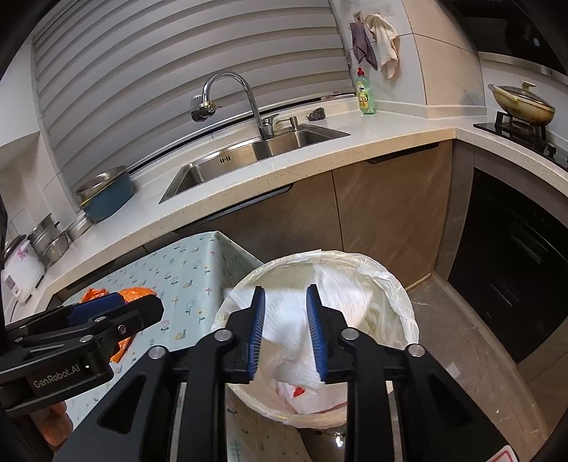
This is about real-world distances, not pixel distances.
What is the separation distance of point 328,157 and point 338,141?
9.9 cm

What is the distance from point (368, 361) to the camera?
6.4 cm

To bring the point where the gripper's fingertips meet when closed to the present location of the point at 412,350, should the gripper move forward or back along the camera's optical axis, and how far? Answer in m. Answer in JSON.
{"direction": "back", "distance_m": 0.064}

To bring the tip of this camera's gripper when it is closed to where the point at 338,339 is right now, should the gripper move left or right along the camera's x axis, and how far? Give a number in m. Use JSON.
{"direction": "right", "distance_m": 0.020}

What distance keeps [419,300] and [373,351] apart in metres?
1.06

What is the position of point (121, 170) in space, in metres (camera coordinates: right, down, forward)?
(-0.717, -0.300, 0.733)

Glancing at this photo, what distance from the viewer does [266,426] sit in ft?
0.71

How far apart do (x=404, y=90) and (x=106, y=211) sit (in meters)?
1.29

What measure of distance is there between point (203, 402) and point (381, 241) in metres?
0.73

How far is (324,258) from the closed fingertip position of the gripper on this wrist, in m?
0.22

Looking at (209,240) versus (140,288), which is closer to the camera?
(140,288)

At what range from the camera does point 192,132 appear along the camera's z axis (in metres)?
0.88

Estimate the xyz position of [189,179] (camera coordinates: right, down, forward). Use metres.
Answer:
(-0.376, -0.233, 0.788)

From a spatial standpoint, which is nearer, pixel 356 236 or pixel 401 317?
pixel 401 317

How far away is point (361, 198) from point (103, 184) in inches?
35.72

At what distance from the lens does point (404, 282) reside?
89.0 centimetres

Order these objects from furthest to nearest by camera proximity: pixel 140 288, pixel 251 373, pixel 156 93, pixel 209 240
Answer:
1. pixel 156 93
2. pixel 209 240
3. pixel 140 288
4. pixel 251 373

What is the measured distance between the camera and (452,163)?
1.959 feet

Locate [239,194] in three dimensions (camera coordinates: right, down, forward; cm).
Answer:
(-9.9, -9.6, 46.0)

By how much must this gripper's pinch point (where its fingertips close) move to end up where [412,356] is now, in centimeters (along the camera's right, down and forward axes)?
(4.6, 0.7, -6.7)

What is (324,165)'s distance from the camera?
476mm

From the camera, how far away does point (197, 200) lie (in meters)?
0.45

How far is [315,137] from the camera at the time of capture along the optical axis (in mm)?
730

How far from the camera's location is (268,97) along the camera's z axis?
2.893ft

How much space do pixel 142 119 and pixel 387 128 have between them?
102.1 cm

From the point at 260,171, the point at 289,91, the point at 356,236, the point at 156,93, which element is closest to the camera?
the point at 260,171

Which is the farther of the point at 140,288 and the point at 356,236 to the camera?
the point at 356,236
